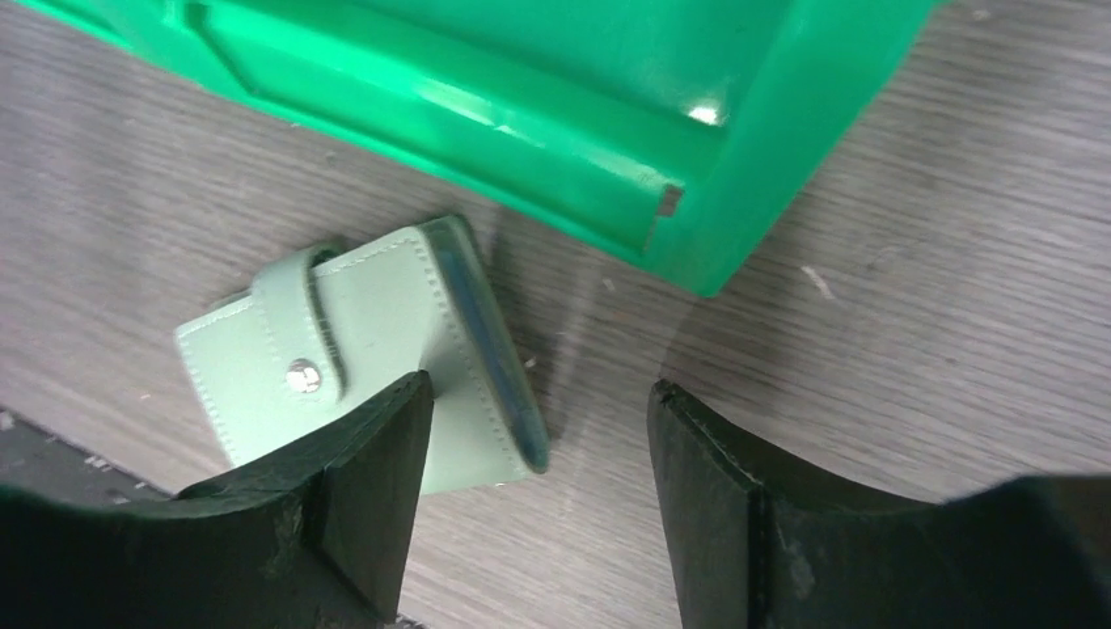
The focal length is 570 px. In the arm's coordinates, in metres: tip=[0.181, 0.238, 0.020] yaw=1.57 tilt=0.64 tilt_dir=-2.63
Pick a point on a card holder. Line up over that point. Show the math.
Card holder: at (343, 343)
Spot straight below the gripper: (551, 373)
Gap right in the picture: about -0.053 m
Gap up in the picture: about 0.010 m
Picture right, in the arm's axes = (cos(yaw), sin(yaw)) = (cos(1.57), sin(1.57)) = (0.001, 1.000)
Picture up, in the arm's axes = (-sin(yaw), cos(yaw)) = (-1.000, 0.001)
Move = gap right * picture right + gap up * picture up = -0.053 * (0.001, 1.000) + 0.010 * (-1.000, 0.001) = (-0.010, -0.053) m
Target = tip + move = (0.181, 0.238) + (-0.010, -0.053) = (0.171, 0.185) m
Distance to move = sqrt((-0.010)^2 + (-0.053)^2) = 0.054 m
Lined up to begin with (within 0.02 m)? 0.054 >= 0.02, so no
